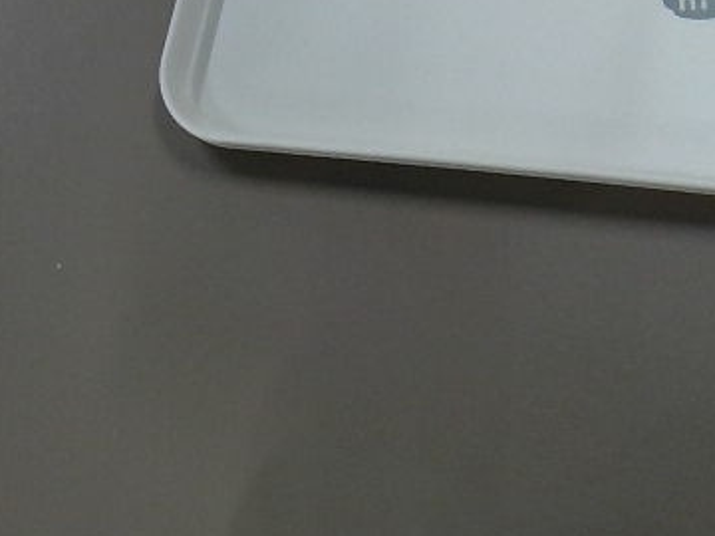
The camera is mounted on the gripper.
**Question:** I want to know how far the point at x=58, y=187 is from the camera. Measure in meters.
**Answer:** 0.379 m

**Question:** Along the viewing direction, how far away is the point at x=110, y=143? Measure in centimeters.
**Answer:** 38.0 cm

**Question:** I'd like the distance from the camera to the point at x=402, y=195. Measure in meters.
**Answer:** 0.348 m

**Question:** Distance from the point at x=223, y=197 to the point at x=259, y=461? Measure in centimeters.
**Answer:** 10.5 cm

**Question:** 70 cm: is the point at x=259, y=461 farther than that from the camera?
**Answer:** No

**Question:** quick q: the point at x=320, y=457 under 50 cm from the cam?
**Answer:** Yes

